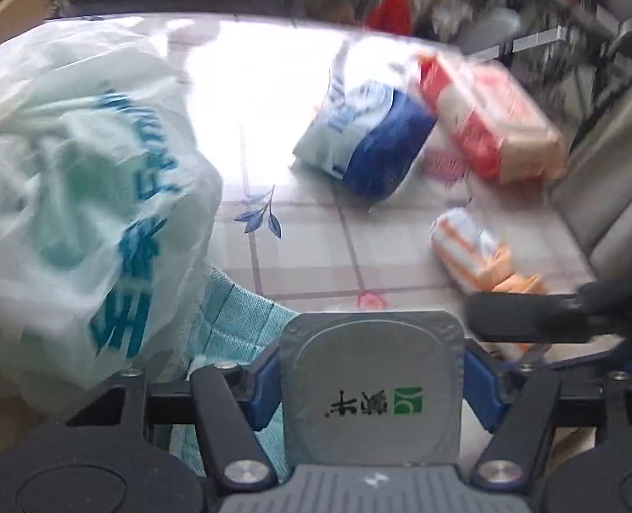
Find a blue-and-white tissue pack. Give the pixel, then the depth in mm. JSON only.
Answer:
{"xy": [370, 136], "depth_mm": 337}

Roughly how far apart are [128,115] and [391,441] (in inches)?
6.87

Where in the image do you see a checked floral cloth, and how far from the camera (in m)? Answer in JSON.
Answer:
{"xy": [307, 250], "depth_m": 0.312}

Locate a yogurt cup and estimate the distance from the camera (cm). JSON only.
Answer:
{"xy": [373, 389], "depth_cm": 12.4}

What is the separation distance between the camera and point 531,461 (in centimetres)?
6.1

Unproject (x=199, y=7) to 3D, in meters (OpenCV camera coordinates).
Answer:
(-0.432, -0.857, 1.301)

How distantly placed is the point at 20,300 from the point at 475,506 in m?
0.152

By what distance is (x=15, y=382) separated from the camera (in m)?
0.186

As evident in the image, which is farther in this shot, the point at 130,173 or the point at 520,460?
the point at 130,173

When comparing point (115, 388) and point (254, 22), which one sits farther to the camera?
point (254, 22)

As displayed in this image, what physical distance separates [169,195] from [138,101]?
0.200 ft

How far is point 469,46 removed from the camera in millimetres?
928

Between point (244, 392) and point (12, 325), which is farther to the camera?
point (12, 325)

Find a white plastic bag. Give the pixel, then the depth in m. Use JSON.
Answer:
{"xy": [59, 211], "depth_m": 0.152}

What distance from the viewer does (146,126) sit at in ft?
0.605

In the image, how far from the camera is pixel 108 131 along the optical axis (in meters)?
0.169

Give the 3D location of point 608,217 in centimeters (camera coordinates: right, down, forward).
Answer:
(73.6, -9.7, 91.6)

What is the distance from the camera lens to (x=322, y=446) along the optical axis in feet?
0.408

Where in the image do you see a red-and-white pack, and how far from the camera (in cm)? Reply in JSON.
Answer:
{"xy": [492, 119], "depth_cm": 40.0}

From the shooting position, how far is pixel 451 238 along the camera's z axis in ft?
1.057

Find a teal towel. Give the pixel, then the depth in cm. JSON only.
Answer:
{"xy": [232, 314], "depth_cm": 25.2}

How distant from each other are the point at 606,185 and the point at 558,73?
31.9cm

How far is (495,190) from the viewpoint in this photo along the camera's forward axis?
41.3cm
